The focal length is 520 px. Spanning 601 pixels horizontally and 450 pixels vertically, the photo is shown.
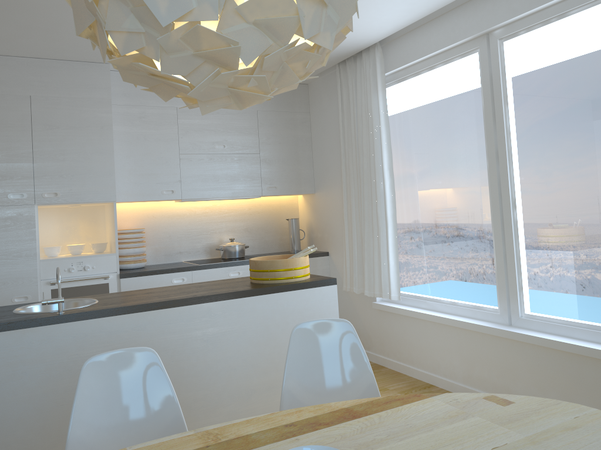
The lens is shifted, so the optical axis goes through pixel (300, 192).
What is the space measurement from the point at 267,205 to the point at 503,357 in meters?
2.93

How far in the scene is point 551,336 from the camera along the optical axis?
3039 millimetres

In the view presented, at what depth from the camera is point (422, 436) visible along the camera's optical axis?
142 centimetres

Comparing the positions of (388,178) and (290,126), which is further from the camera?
(290,126)

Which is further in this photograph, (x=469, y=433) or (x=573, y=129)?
(x=573, y=129)

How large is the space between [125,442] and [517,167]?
2.68 m

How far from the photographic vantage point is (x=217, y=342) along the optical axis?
2.76 metres

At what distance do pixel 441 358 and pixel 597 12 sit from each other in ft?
8.18

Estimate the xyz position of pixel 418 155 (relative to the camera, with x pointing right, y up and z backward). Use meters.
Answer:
(0.93, 0.29, -4.12)

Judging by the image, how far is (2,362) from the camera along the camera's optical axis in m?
2.30

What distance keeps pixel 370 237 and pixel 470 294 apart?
0.99 meters

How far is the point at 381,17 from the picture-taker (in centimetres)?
368

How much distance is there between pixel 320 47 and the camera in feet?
3.56

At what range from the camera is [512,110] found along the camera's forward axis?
3310 mm

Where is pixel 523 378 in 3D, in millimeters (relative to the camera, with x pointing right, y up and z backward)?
(1372, -1151, -3201)

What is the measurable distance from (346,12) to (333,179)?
4065 mm

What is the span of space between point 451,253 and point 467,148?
78 centimetres

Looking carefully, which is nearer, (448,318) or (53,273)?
(448,318)

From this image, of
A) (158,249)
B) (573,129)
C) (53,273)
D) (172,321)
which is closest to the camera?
(172,321)

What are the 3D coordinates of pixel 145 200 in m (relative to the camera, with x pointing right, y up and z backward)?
(-1.37, -0.07, -4.60)

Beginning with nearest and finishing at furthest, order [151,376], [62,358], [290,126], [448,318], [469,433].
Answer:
[469,433] < [151,376] < [62,358] < [448,318] < [290,126]

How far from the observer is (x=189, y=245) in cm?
515

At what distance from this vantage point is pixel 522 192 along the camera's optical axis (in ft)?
10.7
